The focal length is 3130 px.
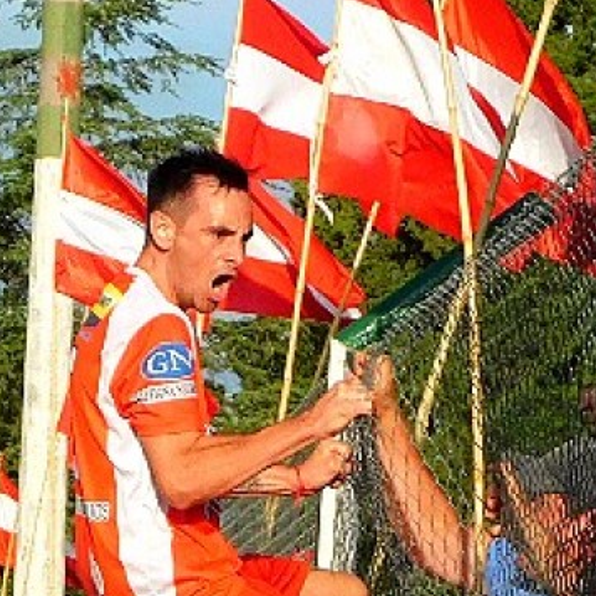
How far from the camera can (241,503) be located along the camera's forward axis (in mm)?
10038

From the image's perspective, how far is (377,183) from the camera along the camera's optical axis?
9871 millimetres

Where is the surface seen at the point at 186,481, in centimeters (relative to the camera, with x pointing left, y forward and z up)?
(24, 677, -40)

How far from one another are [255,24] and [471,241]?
17.6ft

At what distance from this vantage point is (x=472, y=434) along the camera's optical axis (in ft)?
20.9

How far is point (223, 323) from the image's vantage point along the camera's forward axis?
130 feet

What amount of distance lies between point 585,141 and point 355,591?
2879 mm

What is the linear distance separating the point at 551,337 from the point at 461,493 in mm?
884

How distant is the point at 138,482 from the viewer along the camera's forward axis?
23.2ft

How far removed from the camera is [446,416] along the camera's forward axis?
6.93m

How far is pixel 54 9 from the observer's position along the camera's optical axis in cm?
2053

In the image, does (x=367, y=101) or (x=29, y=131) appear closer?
(x=367, y=101)

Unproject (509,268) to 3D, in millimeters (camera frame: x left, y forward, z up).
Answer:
(-421, 6224, 58)

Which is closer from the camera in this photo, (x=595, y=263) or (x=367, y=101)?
(x=595, y=263)

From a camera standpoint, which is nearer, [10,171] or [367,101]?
[367,101]

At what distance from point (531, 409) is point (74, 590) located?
33.2 metres

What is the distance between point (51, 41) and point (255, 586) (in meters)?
13.4

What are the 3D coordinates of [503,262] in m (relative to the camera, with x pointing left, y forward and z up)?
(-0.41, 6.29, 0.07)

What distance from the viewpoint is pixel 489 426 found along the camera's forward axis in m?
6.47

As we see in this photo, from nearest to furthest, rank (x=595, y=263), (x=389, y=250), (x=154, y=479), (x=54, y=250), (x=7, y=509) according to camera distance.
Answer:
(x=595, y=263), (x=154, y=479), (x=54, y=250), (x=7, y=509), (x=389, y=250)

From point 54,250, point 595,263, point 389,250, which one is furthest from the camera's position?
point 389,250

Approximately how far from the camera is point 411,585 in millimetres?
7038

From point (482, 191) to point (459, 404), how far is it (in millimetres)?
3155
